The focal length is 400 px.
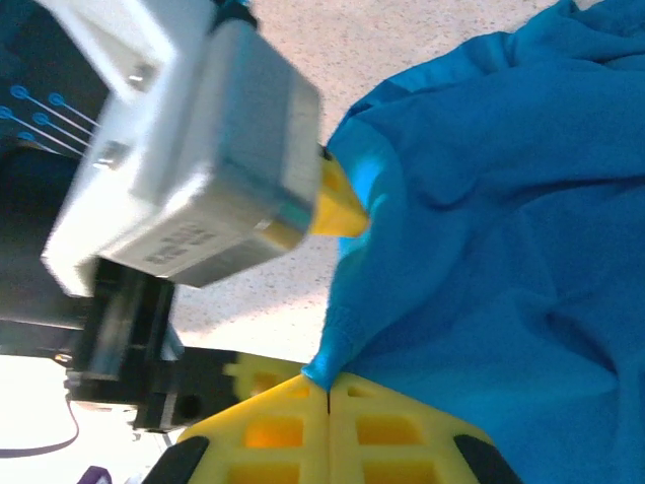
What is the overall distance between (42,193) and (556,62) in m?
0.32

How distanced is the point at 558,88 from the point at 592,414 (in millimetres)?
211

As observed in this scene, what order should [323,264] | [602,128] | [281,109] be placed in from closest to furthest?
[281,109]
[602,128]
[323,264]

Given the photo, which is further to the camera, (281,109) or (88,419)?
(88,419)

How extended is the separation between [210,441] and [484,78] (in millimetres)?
331

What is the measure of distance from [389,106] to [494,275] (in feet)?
0.53

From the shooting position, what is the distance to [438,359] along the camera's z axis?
24.9 centimetres

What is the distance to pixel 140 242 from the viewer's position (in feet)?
0.25

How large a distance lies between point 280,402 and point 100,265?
70 mm

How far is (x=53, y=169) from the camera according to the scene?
12.2 cm

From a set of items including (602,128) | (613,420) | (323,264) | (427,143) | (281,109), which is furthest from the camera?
(323,264)

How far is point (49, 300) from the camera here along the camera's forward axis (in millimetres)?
118

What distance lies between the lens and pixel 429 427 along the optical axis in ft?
0.21

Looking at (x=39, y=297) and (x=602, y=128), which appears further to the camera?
(x=602, y=128)

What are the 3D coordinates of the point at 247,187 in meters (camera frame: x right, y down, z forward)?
(-0.012, -0.009, 0.066)

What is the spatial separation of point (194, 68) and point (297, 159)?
2.3 cm

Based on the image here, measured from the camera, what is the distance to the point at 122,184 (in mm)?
68

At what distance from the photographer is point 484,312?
25.4 cm

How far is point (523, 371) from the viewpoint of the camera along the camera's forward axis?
0.23m

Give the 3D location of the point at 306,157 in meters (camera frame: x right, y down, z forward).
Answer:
(-0.003, -0.016, 0.078)

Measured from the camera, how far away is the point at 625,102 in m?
0.25

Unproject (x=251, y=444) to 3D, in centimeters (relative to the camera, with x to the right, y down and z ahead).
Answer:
(-1.3, 3.6, 7.0)

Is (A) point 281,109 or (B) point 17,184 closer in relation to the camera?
(A) point 281,109
